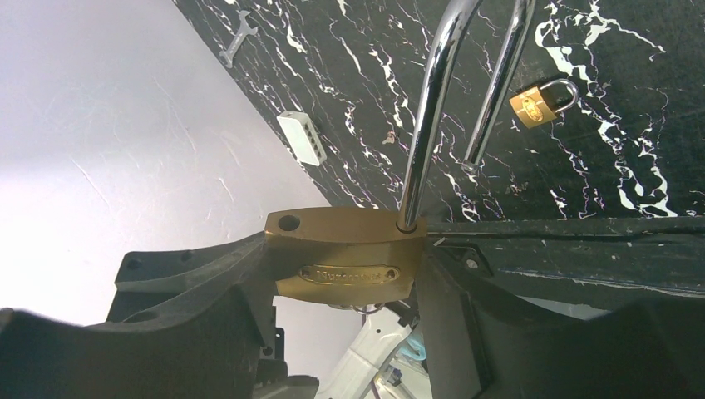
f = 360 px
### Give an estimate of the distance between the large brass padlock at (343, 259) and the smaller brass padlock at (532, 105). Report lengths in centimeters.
I'd say 29.3 centimeters.

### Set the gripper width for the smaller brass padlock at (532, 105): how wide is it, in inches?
1.3 inches wide.

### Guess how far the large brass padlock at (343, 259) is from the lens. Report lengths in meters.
It's 0.131 meters away.

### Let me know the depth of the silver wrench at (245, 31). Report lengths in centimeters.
The depth is 58.1 centimeters.

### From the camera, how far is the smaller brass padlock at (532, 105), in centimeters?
About 33.9 centimeters.

